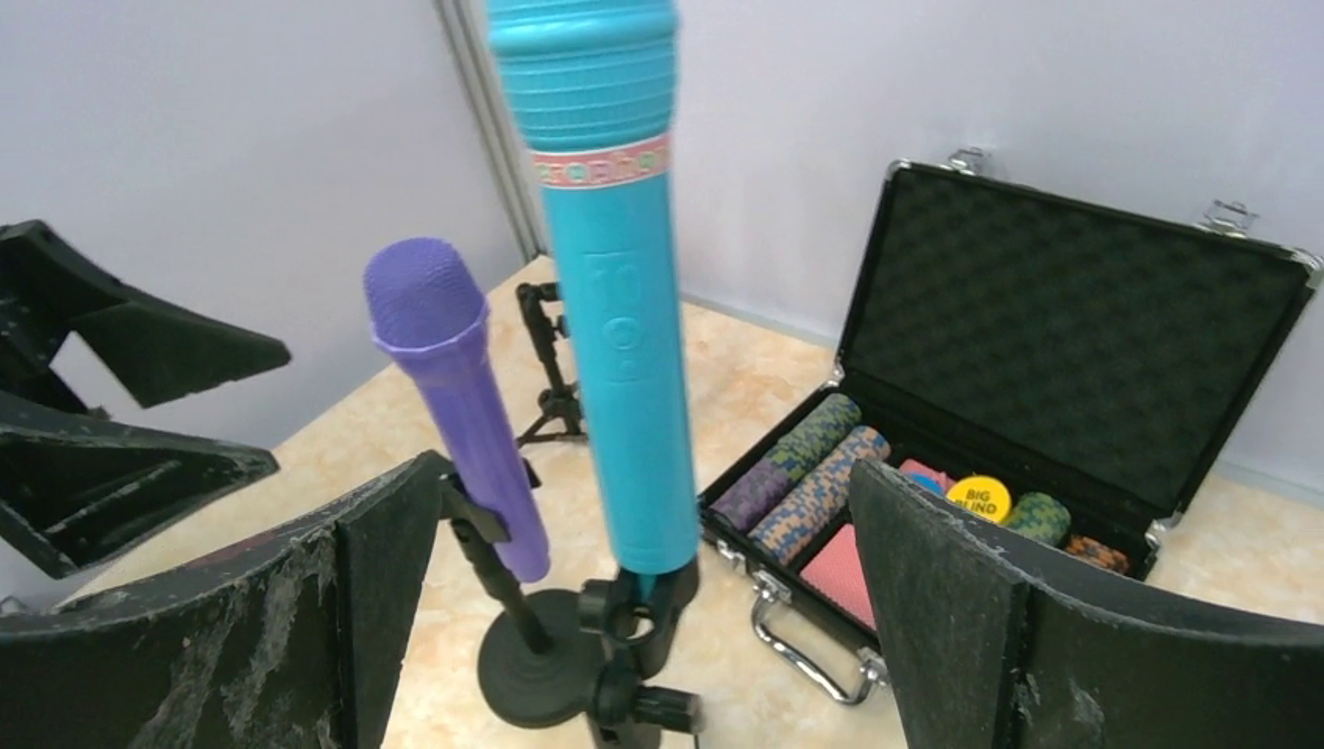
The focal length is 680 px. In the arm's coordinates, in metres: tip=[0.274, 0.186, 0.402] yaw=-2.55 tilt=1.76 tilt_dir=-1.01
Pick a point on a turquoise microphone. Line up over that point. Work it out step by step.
Turquoise microphone: at (581, 50)
Spot straight below the gripper: below the picture
Offset right in the picture ~ -0.001 m
Offset up in the picture ~ 0.054 m
Picture right, in the arm's axes = (cos(yaw), sin(yaw)) = (cos(-2.55), sin(-2.55)) = (-0.830, -0.558)
Picture up, in the arm's axes = (-sin(yaw), cos(yaw)) = (0.558, -0.830)
Move = offset right * picture right + offset up * picture up = -0.001 * (-0.830, -0.558) + 0.054 * (0.558, -0.830) = (0.031, -0.044) m
New position = tip + move = (0.274, 0.186) + (0.031, -0.044) = (0.305, 0.142) m
Distance to move = sqrt(0.031**2 + (-0.044)**2) = 0.054 m
Lined up already (within 0.02 m)? 0.054 >= 0.02, so no
